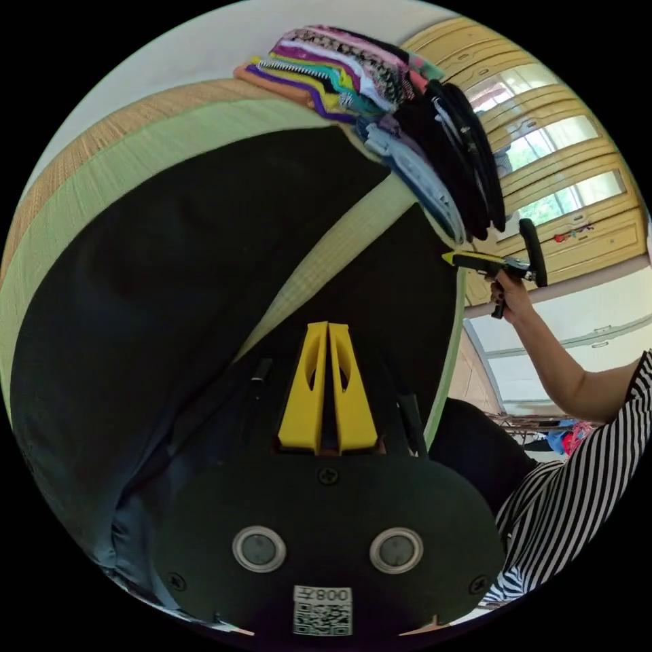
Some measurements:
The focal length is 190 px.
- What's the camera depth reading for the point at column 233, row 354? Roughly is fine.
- 7 inches
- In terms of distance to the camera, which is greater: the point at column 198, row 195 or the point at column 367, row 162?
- The point at column 367, row 162
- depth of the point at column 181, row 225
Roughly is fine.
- 6 inches
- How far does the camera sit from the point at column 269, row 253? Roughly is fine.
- 8 inches
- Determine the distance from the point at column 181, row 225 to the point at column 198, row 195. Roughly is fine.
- 2 inches
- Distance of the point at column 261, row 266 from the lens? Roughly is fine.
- 8 inches
